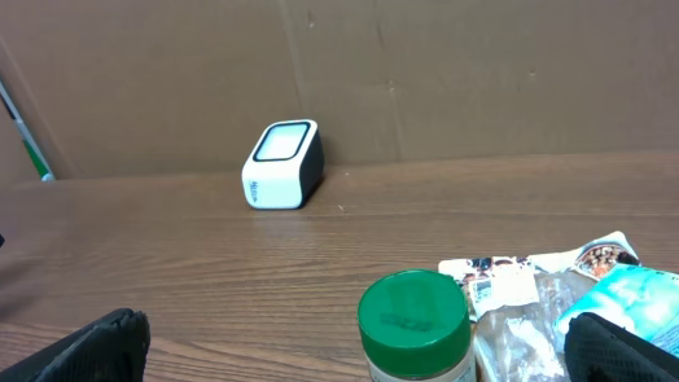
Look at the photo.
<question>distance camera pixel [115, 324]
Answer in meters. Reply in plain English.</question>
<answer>Close to 0.086 metres.</answer>
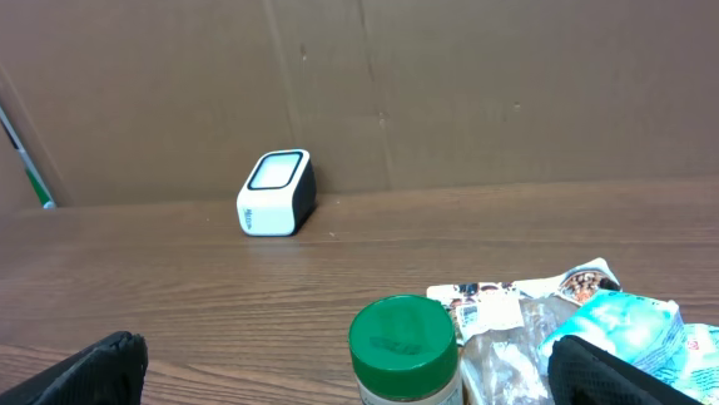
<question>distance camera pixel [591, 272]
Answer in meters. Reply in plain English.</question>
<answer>Close to 0.315 metres.</answer>
